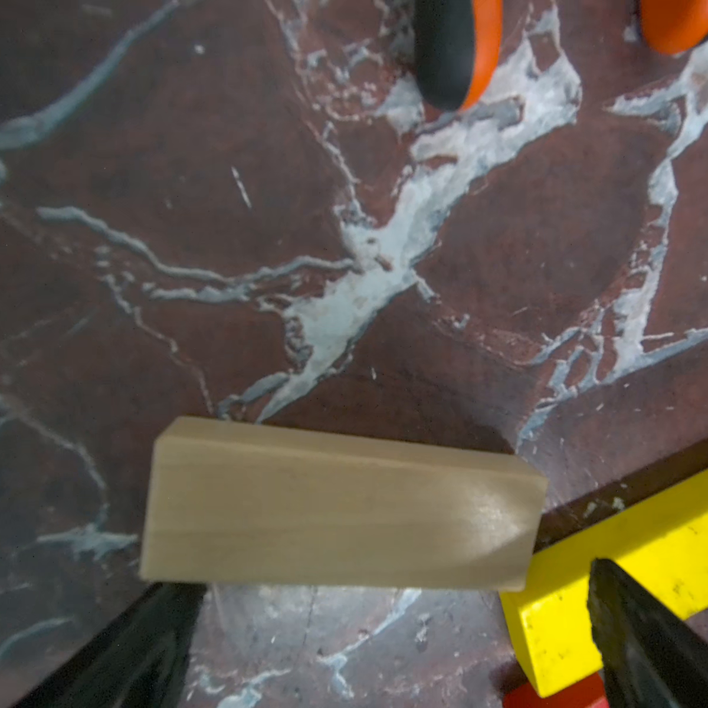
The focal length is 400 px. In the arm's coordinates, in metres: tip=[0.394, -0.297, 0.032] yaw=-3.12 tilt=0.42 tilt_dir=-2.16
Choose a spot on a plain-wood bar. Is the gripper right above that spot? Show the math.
Plain-wood bar: pixel (343, 508)
Going straight down, the gripper lands at: (394, 578)
Error right in the picture ~ -0.012 m
Error up in the picture ~ 0.018 m
Picture right, in the arm's axes = (cos(yaw), sin(yaw)) = (cos(-3.12), sin(-3.12)) = (-1.000, -0.022)
Picture up, in the arm's axes = (-sin(yaw), cos(yaw)) = (0.022, -1.000)
Move = error right * picture right + error up * picture up = -0.012 * (-1.000, -0.022) + 0.018 * (0.022, -1.000) = (0.012, -0.018) m
New position = tip + move = (0.394, -0.297) + (0.012, -0.018) = (0.406, -0.315) m
Length of the move = sqrt(0.012**2 + (-0.018)**2) = 0.022 m
Lined up (within 0.02 m)? 0.022 >= 0.02, so no
